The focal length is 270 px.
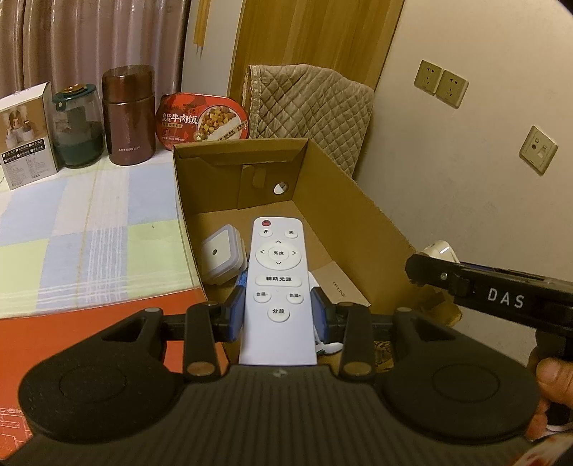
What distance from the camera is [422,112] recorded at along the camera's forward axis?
0.66m

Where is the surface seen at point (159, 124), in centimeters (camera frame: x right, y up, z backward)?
(-26.2, 22.3, -50.9)

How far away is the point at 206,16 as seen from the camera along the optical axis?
680 millimetres

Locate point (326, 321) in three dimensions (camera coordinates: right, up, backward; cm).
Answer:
(1.9, -3.8, -10.4)

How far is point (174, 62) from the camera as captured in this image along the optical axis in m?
1.10

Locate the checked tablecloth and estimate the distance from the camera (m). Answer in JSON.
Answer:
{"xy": [72, 222], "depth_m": 0.347}

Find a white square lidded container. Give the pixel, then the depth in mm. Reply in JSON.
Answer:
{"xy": [222, 256], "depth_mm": 314}

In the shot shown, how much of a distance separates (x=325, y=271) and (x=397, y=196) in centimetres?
57.4

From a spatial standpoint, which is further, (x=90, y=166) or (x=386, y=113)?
(x=386, y=113)

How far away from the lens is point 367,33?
61.6 cm

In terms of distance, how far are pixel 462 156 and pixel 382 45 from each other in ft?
1.41

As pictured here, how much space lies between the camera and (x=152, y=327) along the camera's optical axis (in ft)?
0.26

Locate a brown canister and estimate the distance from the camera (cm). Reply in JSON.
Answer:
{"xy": [129, 115], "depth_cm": 41.9}

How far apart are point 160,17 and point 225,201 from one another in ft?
4.01

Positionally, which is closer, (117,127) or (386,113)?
(117,127)

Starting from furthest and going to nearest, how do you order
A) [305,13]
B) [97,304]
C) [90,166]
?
[305,13]
[90,166]
[97,304]

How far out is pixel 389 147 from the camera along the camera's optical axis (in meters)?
0.81

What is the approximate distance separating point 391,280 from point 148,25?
1.43 metres

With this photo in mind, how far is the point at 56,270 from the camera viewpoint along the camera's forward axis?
282 millimetres

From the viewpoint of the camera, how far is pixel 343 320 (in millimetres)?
101

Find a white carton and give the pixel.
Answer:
(25,136)

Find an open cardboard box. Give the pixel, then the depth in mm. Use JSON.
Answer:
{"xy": [358, 215], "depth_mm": 337}

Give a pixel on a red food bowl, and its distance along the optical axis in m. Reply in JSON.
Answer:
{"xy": [202, 122], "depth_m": 0.514}
